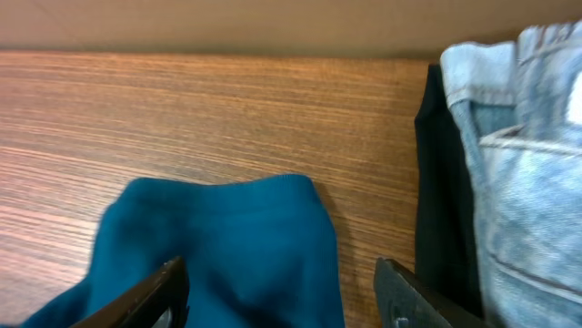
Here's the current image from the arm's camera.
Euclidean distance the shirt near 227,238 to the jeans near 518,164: 13.0 centimetres
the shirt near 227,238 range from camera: 15.9 centimetres
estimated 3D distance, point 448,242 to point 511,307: 4.9 centimetres
